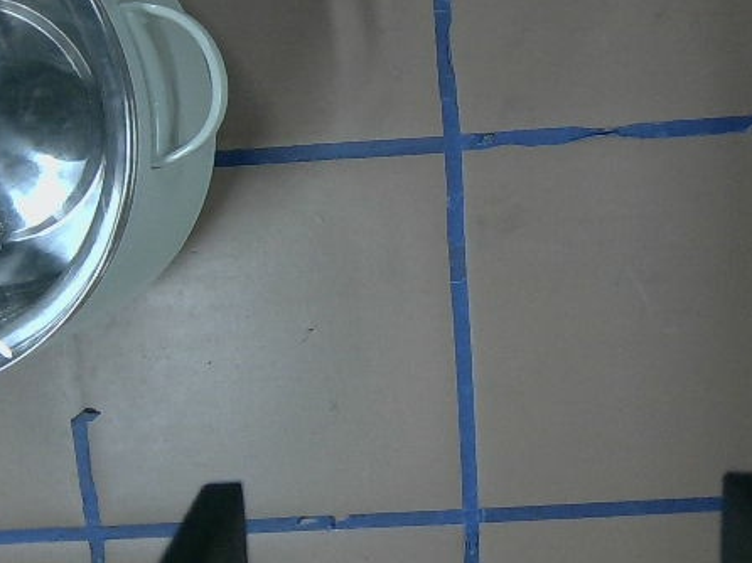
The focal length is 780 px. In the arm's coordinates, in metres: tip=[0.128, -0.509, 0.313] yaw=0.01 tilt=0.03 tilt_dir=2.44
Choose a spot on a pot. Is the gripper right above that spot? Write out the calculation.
Pot: at (171, 230)
Going straight down, the gripper lands at: (453, 260)
Offset right in the image ≈ -0.146 m
Offset up in the image ≈ 0.030 m
Image right, in the arm's axes = (cos(yaw), sin(yaw)) = (cos(0.01), sin(0.01)) = (1.000, 0.010)
Image up, in the arm's axes = (-sin(yaw), cos(yaw)) = (-0.010, 1.000)
Move = offset right × image right + offset up × image up = -0.146 × (1.000, 0.010) + 0.030 × (-0.010, 1.000) = (-0.146, 0.029) m
Target = tip + move = (0.128, -0.509) + (-0.146, 0.029) = (-0.018, -0.480) m
Distance to move = √((-0.146)² + 0.029²) = 0.149 m
Lined up (within 0.02 m)? 0.149 ≥ 0.02, so no
